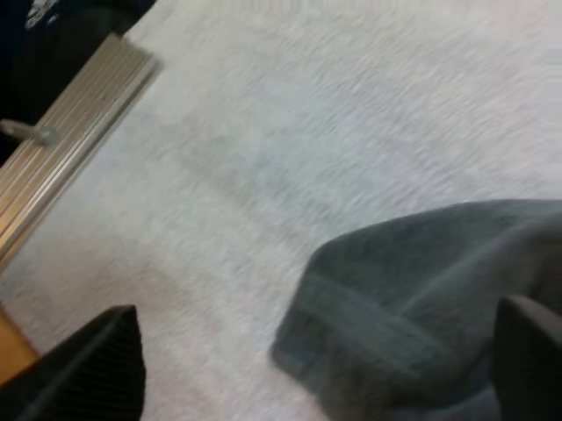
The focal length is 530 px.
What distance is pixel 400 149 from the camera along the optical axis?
1.247 ft

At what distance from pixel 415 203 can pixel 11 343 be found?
341 mm

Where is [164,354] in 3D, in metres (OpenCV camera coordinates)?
(-0.088, 0.098, 0.387)

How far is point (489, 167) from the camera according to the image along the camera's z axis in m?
0.347

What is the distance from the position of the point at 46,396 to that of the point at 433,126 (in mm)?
344

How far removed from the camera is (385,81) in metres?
0.411

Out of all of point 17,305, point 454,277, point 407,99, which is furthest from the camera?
point 17,305

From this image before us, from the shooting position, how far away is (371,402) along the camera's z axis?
0.315m

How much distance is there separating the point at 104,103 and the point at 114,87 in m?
0.019

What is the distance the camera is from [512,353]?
101 millimetres

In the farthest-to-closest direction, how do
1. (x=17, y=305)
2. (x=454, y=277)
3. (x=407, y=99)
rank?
1. (x=17, y=305)
2. (x=407, y=99)
3. (x=454, y=277)

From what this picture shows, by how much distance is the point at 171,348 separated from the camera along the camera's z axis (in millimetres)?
387

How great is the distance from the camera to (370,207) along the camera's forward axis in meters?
0.371

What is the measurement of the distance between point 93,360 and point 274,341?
279mm

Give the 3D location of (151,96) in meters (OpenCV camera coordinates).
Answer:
(-0.130, -0.117, 0.514)

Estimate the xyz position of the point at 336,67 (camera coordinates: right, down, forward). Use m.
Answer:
(0.040, -0.123, 0.437)

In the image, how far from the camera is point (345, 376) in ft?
1.075

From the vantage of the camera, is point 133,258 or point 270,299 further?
point 133,258

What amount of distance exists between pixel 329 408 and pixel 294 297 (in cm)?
7.6

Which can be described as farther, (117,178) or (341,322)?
(117,178)

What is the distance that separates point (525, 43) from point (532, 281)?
0.174 meters

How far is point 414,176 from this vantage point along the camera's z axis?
14.44 inches
